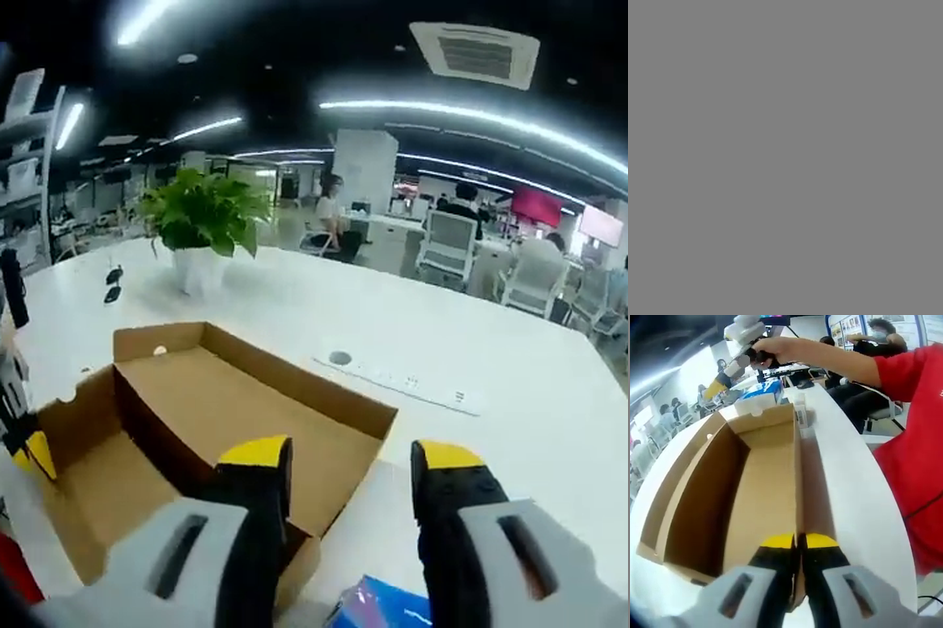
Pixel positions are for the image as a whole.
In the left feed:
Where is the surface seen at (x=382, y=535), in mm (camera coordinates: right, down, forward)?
(60, 217, 198)

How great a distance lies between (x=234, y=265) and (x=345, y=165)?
4415 mm

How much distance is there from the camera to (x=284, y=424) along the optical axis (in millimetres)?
260

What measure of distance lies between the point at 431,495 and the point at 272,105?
459.0 centimetres

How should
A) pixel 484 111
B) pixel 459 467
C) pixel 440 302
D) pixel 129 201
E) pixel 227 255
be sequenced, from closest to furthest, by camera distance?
pixel 459 467 → pixel 227 255 → pixel 440 302 → pixel 484 111 → pixel 129 201

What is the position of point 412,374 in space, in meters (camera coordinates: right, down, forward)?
(0.169, 0.105, 0.445)

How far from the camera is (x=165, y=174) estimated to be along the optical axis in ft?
14.291

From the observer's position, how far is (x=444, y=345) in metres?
0.536

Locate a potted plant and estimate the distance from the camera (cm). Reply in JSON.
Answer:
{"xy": [207, 223], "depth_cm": 60.2}

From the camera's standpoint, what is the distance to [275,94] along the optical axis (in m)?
2.924

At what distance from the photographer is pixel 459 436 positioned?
0.314 m

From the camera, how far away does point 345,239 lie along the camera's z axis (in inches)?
120.44

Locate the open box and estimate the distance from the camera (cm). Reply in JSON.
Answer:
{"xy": [217, 418], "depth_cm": 23.8}

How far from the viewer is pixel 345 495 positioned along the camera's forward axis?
176 mm

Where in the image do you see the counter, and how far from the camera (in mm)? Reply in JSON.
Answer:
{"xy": [528, 379], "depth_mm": 420}

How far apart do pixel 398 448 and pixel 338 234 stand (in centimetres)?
291.8

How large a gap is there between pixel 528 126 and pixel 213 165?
5.224 meters

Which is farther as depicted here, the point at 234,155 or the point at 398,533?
the point at 234,155

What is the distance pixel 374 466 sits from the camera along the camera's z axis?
0.281 m

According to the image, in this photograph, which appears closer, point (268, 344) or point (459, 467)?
point (459, 467)
